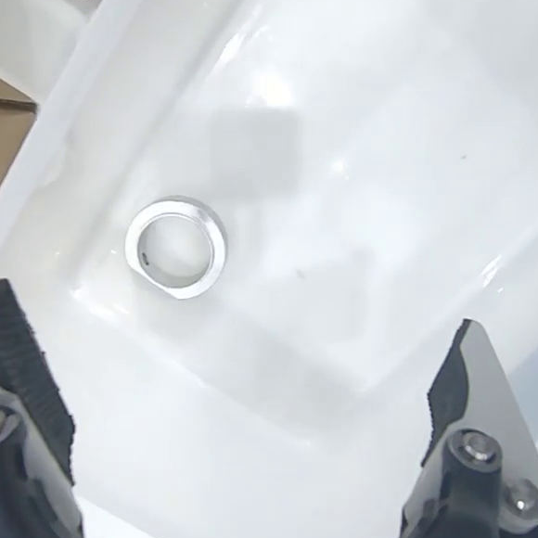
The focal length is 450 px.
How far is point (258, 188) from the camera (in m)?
0.215
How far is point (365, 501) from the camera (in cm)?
28.9
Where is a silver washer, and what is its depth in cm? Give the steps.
Position in the image: (175, 208)
Endpoints: (135, 215), (221, 272)
Span in the image = √((221 - 135)² + (272 - 215)²) = 103 px
Physical span ≈ 4.9 cm
Distance = focal length · physical span / span in the image = 450 · 4.9 / 103 = 21.4 cm
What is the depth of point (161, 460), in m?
0.284
